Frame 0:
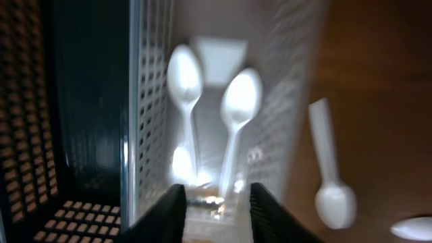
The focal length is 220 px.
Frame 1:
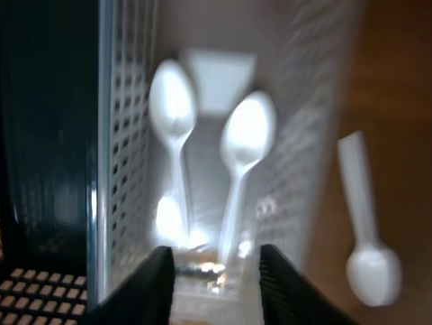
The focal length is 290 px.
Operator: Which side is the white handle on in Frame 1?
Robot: right
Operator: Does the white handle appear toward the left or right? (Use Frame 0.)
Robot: right
